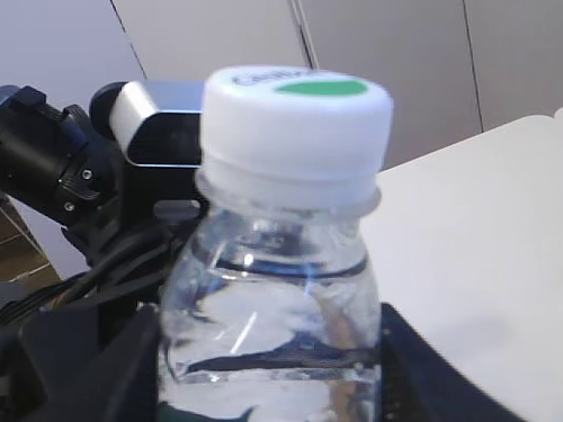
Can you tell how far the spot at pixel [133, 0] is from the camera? 47.4 inches.
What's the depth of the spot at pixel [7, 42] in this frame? 46.2 inches.
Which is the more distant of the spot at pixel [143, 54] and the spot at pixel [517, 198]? The spot at pixel [143, 54].
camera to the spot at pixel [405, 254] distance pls 26.4 inches.
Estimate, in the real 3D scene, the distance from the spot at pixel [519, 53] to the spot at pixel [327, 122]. 58.5 inches.
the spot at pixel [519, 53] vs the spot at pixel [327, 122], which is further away The spot at pixel [519, 53].
